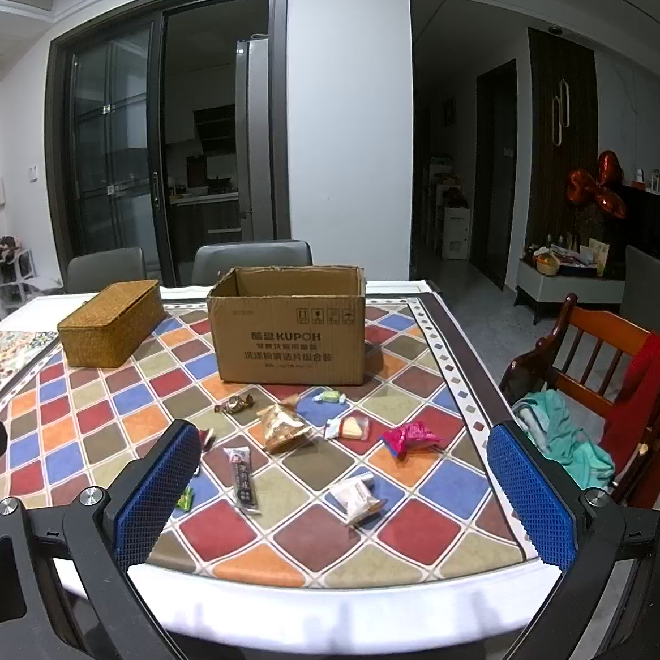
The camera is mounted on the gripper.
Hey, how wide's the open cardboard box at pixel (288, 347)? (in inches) 8.8 inches
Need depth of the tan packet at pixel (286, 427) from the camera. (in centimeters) 40.7 centimeters
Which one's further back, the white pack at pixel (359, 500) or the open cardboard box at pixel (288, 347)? the open cardboard box
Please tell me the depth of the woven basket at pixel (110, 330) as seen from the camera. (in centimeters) 54.1 centimeters
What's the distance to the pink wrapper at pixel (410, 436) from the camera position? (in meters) 0.388 meters
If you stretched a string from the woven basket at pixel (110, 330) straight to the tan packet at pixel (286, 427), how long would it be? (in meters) 0.400 meters
